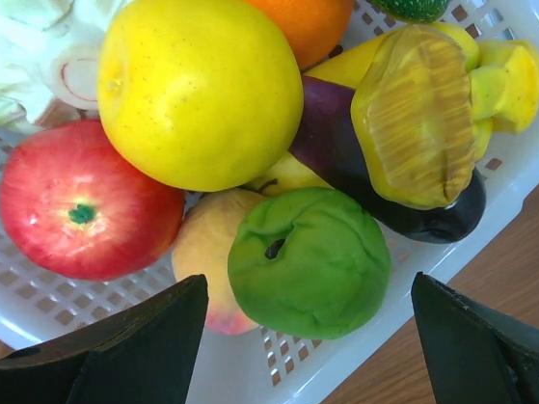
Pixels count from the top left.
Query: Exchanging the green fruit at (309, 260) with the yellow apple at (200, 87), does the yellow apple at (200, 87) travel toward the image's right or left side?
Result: right
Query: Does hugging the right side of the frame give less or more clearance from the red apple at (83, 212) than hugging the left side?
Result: more
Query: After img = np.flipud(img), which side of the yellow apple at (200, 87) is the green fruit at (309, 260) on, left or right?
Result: right
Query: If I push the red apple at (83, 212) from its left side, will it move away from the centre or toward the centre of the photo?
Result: toward the centre
